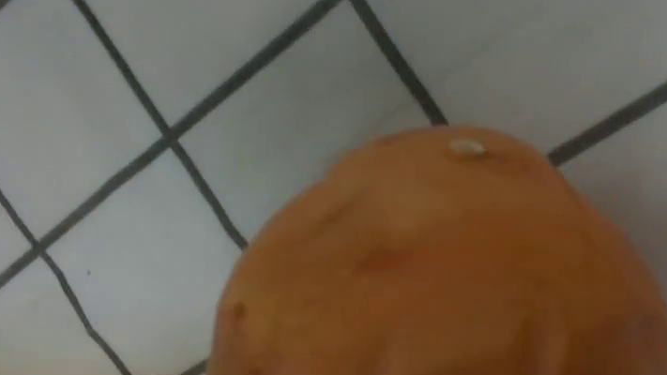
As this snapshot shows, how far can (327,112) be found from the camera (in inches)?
5.49

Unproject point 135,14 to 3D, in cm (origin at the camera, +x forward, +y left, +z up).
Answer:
(15.3, 3.4, 3.0)

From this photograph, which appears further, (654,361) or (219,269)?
(219,269)

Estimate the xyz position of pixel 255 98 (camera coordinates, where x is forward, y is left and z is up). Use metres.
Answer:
(0.146, 0.013, 0.015)

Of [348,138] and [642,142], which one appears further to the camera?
[348,138]

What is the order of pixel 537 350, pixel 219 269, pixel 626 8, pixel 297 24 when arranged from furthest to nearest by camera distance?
pixel 219 269, pixel 297 24, pixel 626 8, pixel 537 350

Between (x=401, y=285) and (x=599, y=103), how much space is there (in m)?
0.05

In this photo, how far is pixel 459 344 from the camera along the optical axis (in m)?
0.08

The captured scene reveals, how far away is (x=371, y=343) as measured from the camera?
0.276ft

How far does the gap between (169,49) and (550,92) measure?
6.8cm

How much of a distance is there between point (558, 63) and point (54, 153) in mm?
103

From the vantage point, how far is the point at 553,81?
11.9cm

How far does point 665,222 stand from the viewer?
4.60 inches

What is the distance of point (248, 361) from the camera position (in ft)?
0.30

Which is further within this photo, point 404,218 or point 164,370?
point 164,370

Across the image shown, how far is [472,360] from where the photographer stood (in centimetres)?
8.2

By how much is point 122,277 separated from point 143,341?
0.046ft

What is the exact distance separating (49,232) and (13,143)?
0.02 metres

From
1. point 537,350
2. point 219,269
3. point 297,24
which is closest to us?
point 537,350

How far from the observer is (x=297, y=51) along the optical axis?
13.9 centimetres

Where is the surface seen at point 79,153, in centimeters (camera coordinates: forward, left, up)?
(17.0, 4.9, 0.7)

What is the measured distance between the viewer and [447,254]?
0.09 m

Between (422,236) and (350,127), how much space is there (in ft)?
0.17
